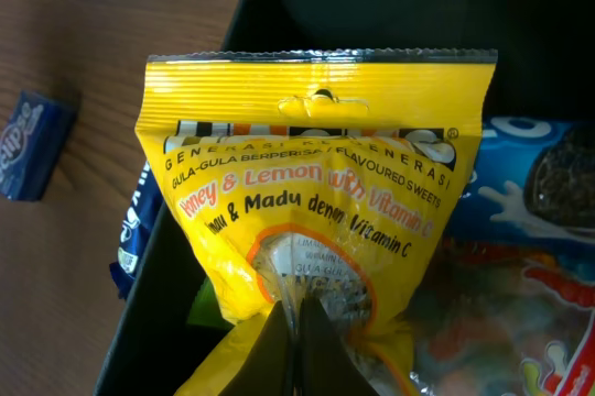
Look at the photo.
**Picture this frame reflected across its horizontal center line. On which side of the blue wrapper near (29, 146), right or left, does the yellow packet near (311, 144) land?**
Right.

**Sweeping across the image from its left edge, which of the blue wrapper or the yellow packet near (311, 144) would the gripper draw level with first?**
The blue wrapper.

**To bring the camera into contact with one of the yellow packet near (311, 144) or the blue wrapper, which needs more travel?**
The blue wrapper.

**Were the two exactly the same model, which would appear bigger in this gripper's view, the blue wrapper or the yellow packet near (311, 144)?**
The yellow packet.

